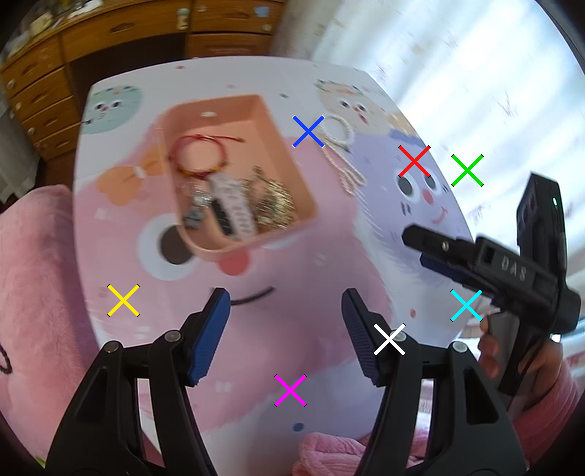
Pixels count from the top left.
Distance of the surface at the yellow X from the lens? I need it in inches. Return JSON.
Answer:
{"answer_in": 6.7}
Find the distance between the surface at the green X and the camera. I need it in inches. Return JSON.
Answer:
{"answer_in": 14.9}
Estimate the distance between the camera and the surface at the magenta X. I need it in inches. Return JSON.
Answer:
{"answer_in": 7.6}
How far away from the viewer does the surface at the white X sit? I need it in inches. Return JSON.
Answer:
{"answer_in": 2.7}
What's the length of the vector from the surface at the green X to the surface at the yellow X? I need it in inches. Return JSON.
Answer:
{"answer_in": 25.3}
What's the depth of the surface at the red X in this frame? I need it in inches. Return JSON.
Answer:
{"answer_in": 15.7}
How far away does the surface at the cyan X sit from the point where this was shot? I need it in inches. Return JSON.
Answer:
{"answer_in": 12.9}
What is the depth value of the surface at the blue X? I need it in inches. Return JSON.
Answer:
{"answer_in": 12.6}
